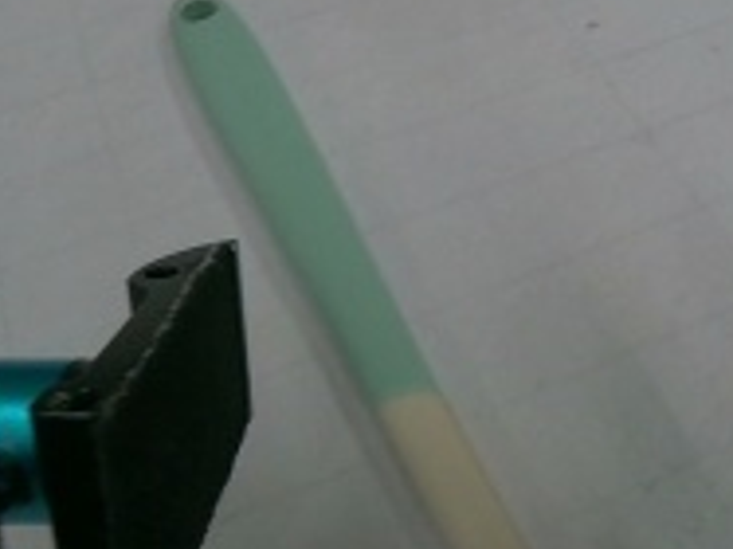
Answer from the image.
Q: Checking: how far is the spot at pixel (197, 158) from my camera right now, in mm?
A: approx. 165 millimetres
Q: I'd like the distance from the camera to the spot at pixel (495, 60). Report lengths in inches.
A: approx. 6.7 inches
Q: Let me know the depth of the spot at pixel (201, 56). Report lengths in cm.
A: approx. 17.6 centimetres
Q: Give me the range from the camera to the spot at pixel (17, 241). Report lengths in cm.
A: approx. 15.9 centimetres
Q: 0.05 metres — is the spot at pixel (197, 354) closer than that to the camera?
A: no
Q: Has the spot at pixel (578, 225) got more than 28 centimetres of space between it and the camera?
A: no
